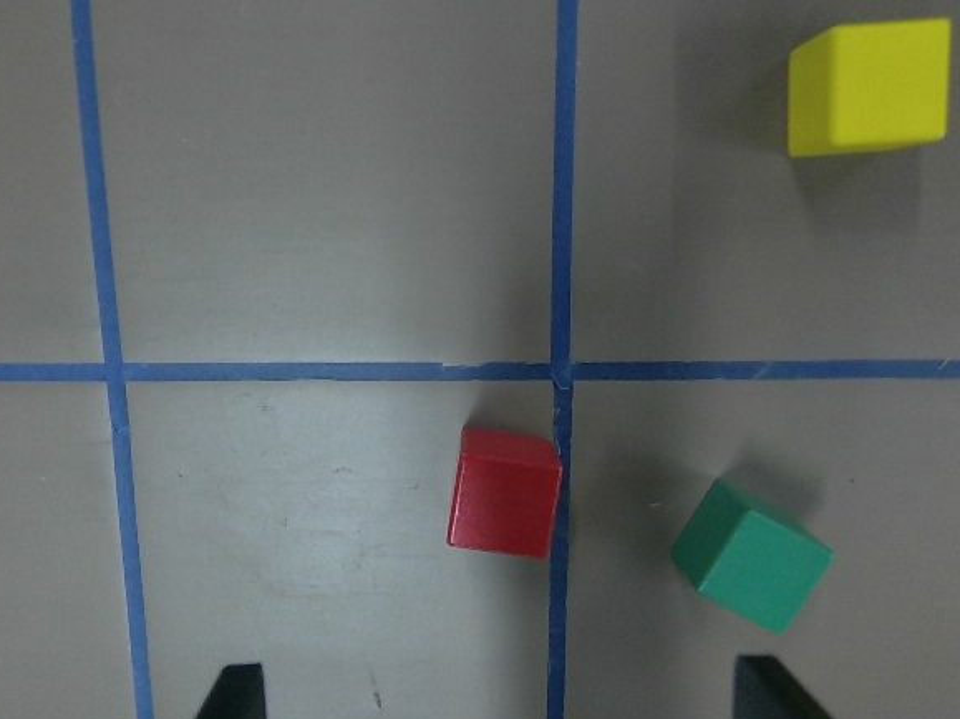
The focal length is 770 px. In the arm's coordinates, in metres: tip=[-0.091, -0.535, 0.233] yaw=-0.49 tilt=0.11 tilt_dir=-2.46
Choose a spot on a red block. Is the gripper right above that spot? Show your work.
Red block: at (508, 479)
Spot straight below the gripper: (478, 409)
Offset right in the picture ≈ 0.014 m
Offset up in the picture ≈ -0.023 m
Picture right, in the arm's axes = (cos(yaw), sin(yaw)) = (cos(-0.49), sin(-0.49)) = (0.882, -0.471)
Picture up, in the arm's axes = (-sin(yaw), cos(yaw)) = (0.471, 0.882)
Move = offset right × picture right + offset up × picture up = 0.014 × (0.882, -0.471) + (-0.023) × (0.471, 0.882) = (0.002, -0.027) m
Goal = tip + move = (-0.091, -0.535) + (0.002, -0.027) = (-0.089, -0.562) m
Length of the move = √(0.002² + (-0.027)²) = 0.027 m
Lined up (within 0.02 m)? 0.027 ≥ 0.02, so no
